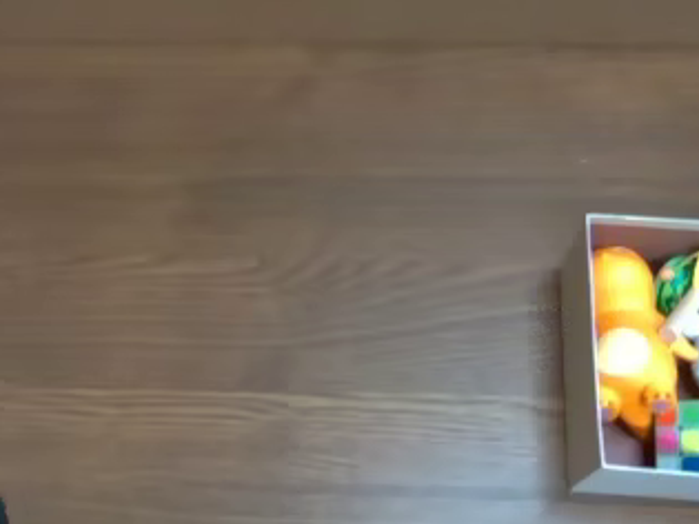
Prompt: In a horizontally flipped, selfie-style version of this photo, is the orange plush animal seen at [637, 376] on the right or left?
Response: left

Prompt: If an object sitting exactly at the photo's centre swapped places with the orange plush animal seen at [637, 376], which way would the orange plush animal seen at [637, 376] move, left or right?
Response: left

